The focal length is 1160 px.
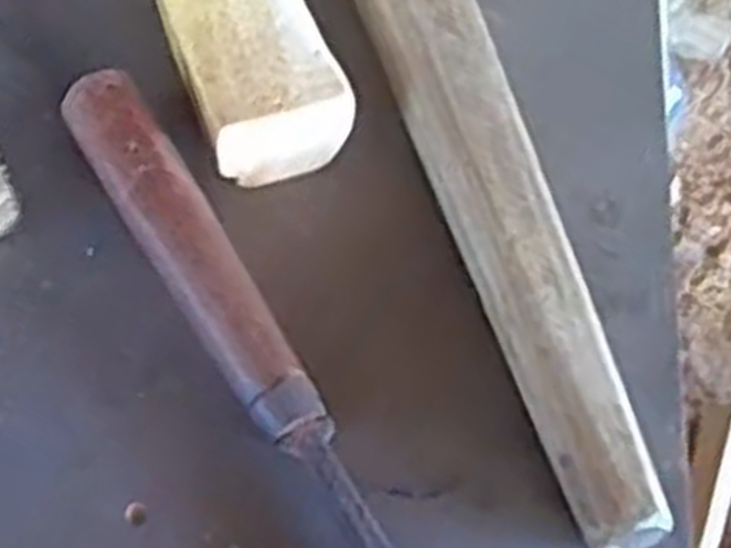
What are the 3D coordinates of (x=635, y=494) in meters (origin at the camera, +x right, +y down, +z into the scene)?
(0.084, 0.070, 0.373)

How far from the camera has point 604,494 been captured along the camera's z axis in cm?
37.4

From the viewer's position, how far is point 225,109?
427mm

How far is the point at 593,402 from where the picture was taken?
1.271 ft

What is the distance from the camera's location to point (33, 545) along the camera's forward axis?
0.371 m

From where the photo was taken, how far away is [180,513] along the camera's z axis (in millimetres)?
380

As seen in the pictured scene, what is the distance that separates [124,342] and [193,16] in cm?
13.2

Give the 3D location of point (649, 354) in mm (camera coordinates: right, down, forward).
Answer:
(103, 29, 431)

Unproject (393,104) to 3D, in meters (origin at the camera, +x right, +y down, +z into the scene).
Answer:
(0.010, -0.065, 0.451)

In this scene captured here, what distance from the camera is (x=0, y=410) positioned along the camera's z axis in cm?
39.3

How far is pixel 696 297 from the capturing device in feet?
4.389

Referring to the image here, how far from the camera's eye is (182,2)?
455 mm

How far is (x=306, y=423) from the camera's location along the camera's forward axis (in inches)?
15.16
